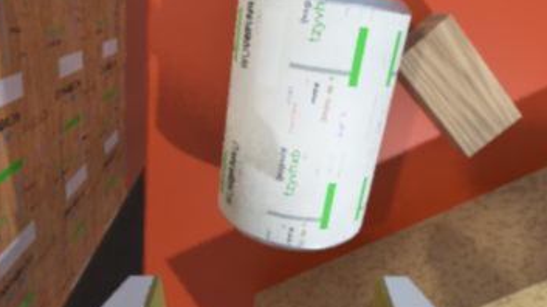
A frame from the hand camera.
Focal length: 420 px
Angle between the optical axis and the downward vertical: 21 degrees
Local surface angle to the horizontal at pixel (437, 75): 0 degrees
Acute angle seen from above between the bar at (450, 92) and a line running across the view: 48 degrees
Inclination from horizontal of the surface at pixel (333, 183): 17 degrees
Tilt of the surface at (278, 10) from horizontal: 37 degrees
